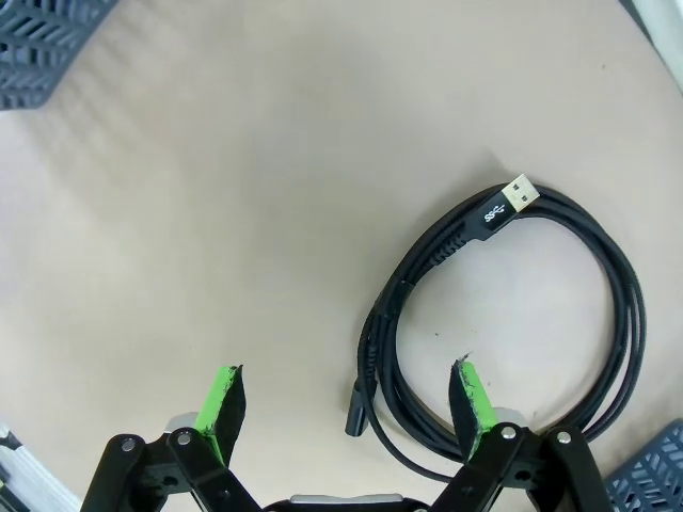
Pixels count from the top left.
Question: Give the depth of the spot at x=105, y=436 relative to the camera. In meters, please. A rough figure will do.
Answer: 0.24 meters

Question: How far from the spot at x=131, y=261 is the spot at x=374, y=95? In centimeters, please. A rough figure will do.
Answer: 16 centimeters

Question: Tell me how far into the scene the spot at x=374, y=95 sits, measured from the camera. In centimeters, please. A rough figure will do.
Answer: 17 centimeters

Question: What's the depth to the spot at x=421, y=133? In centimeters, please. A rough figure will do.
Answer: 17 centimeters

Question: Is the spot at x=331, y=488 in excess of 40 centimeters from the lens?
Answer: Nope

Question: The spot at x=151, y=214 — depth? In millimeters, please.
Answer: 193 millimeters

